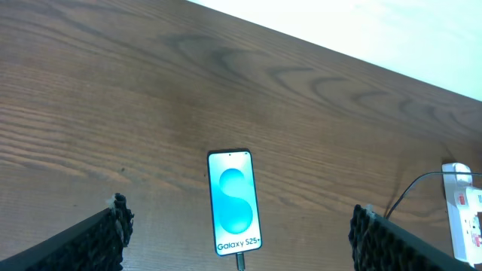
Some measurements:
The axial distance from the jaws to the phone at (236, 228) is 208 mm.
